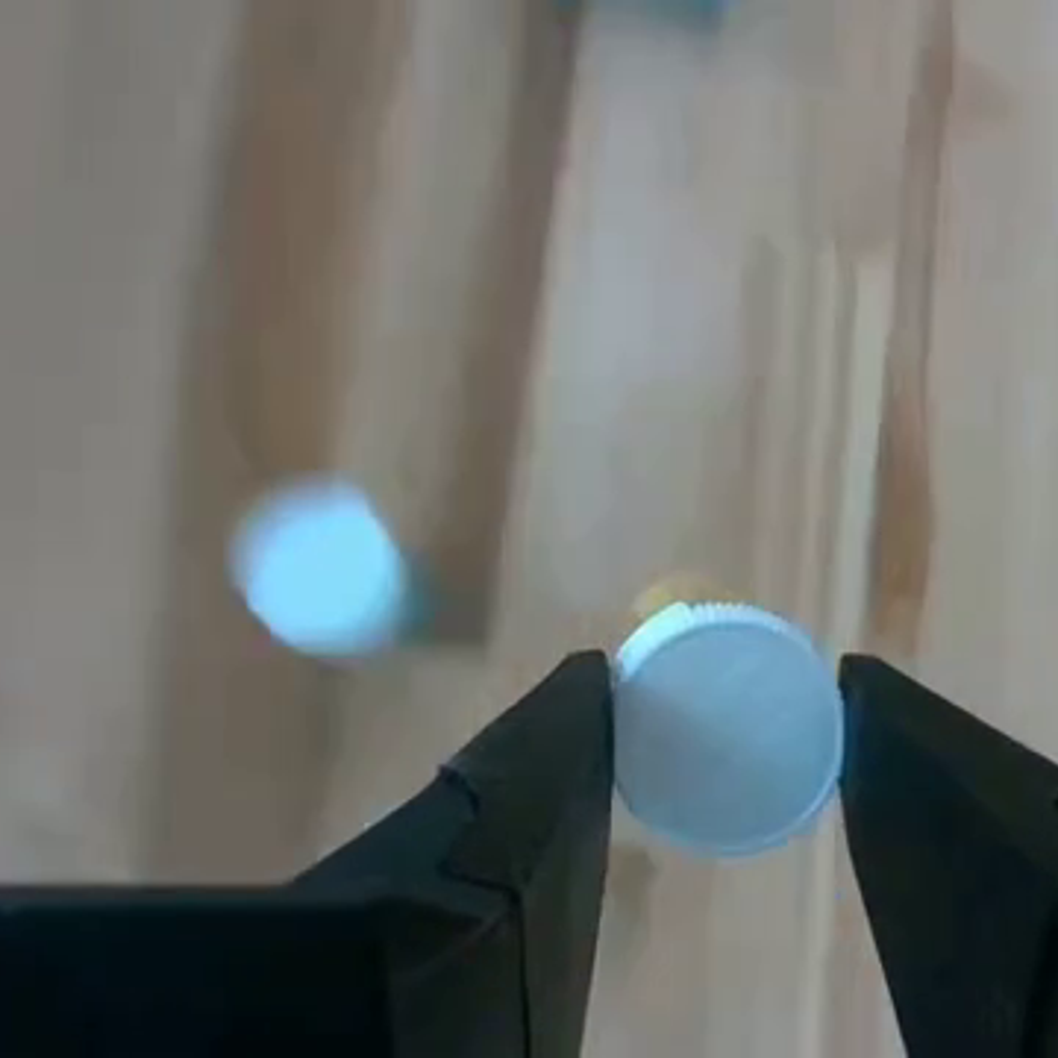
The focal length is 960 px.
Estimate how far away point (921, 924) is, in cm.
8.1
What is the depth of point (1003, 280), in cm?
24.8
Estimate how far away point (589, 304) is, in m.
0.239
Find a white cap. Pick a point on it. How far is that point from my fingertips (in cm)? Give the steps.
Where the fingertips would meet: at (741, 704), depth ≈ 11.0 cm
White cap: at (727, 695), depth ≈ 9.5 cm
Ahead = object depth − fingertip depth = 9.5 − 11.0 = -1.5 cm
Right of the fingertips ≈ -0.3 cm
Down from the fingertips ≈ -0.3 cm
Distance = √(ahead² + right² + down²) = √((-1.5)² + (-0.3)² + (-0.3)²) = 1.6 cm
